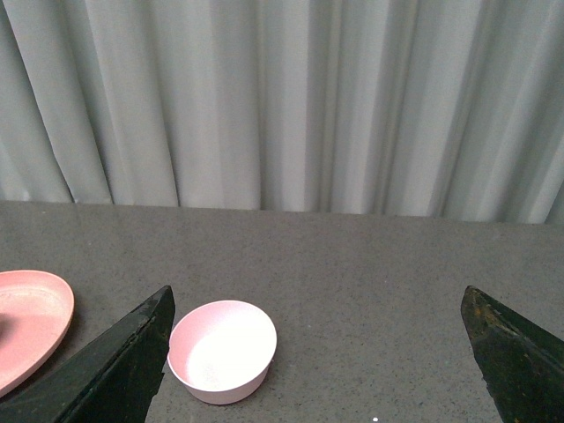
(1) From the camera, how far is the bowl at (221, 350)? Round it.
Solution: Its depth is about 44 centimetres.
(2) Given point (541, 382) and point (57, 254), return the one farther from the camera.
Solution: It would be point (57, 254).
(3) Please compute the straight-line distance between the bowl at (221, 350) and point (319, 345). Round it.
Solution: About 12 centimetres.
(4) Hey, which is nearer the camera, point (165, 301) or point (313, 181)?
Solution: Point (165, 301) sits closer.
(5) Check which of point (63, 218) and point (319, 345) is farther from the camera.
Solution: It's point (63, 218).
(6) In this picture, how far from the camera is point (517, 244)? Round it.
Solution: Estimated at 65 centimetres.
